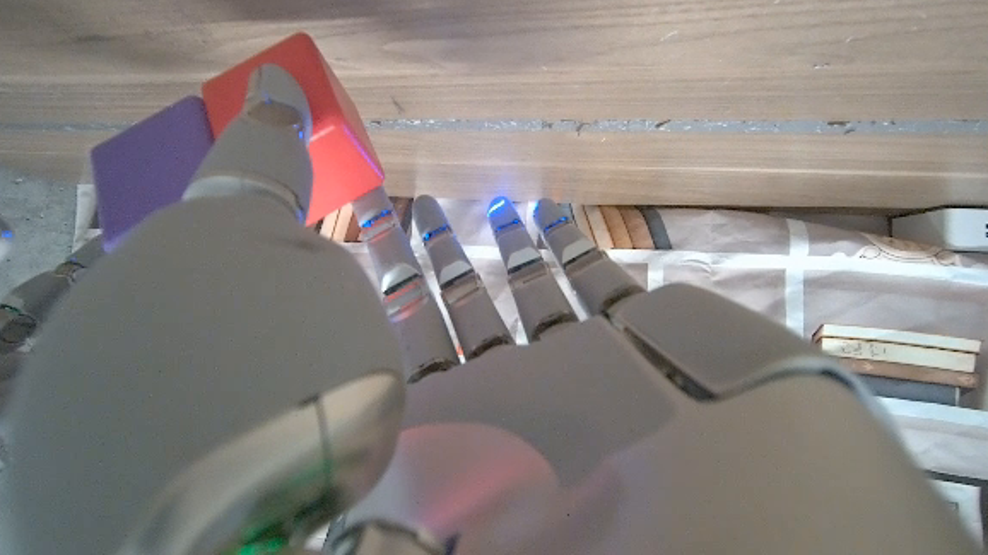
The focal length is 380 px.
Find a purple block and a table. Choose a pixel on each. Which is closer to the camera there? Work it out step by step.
Purple block: pixel (142, 163), depth ≈ 11.6 cm
Table: pixel (633, 43), depth ≈ 19.2 cm
Comparison: 11.6 < 19.2
Answer: purple block
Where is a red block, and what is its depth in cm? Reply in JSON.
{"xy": [317, 103], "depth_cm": 11.7}
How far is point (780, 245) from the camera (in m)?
0.458
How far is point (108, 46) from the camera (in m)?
0.232
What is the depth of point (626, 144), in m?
0.317
